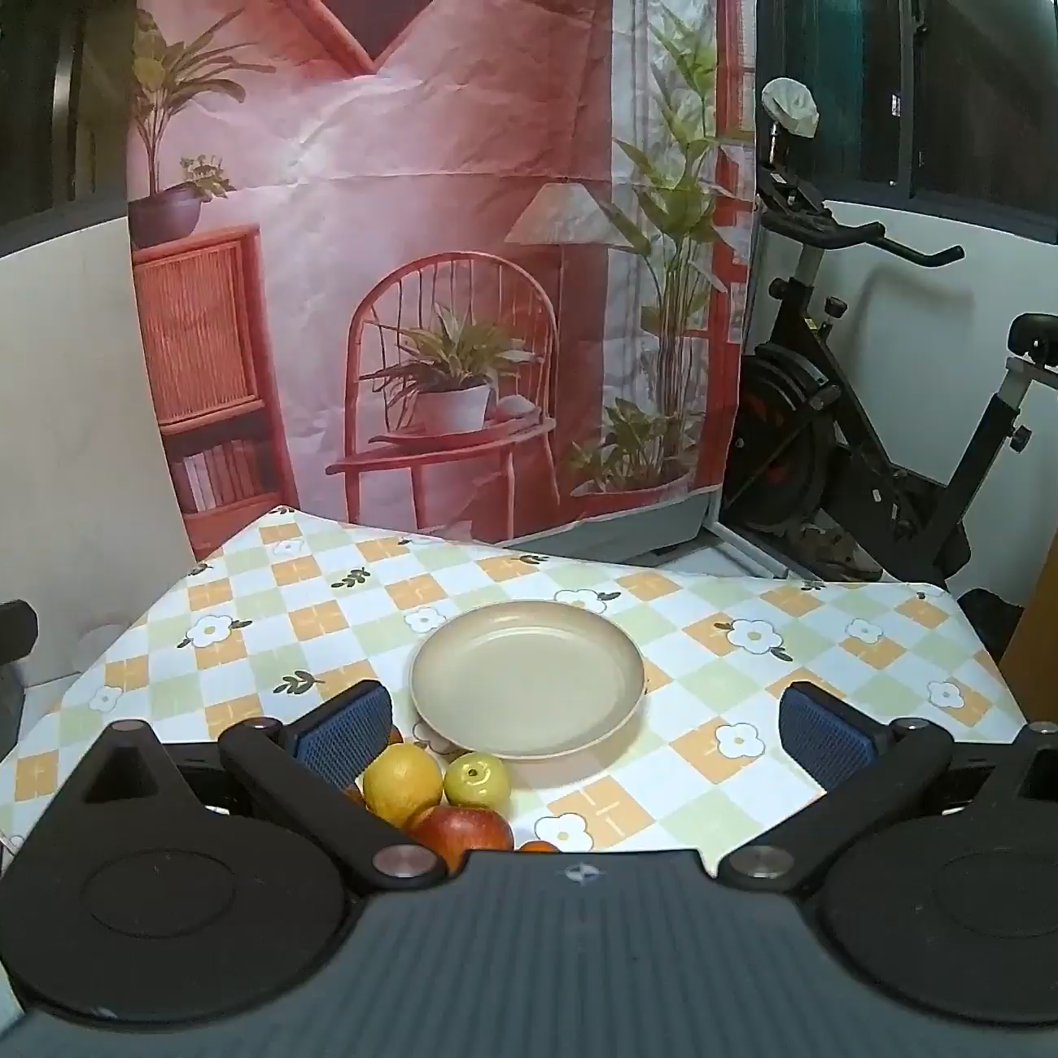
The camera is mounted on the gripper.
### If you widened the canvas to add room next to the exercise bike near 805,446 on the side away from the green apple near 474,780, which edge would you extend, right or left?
Right

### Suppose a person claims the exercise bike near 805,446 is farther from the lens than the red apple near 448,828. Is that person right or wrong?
Right

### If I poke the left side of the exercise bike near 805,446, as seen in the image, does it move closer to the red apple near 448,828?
No

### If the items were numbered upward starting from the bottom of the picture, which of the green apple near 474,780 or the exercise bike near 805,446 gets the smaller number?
The green apple

